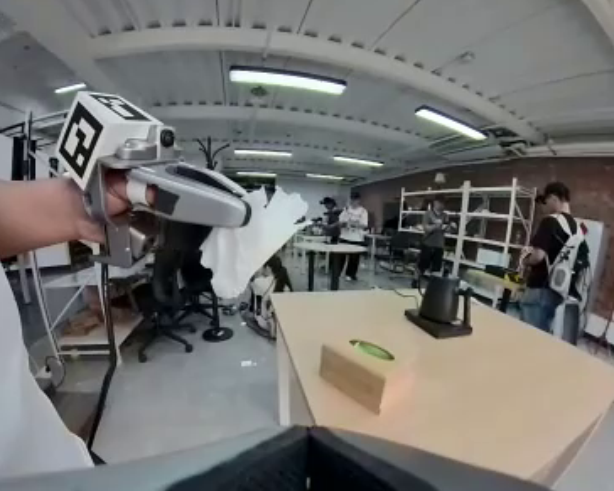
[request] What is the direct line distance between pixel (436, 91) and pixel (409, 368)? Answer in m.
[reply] 3.263
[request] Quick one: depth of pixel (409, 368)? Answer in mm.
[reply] 421
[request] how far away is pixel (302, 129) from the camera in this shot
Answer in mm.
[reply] 4786
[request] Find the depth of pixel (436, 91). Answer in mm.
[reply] 2641
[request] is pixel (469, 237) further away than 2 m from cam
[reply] Yes.
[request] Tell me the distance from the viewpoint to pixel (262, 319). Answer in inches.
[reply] 90.6
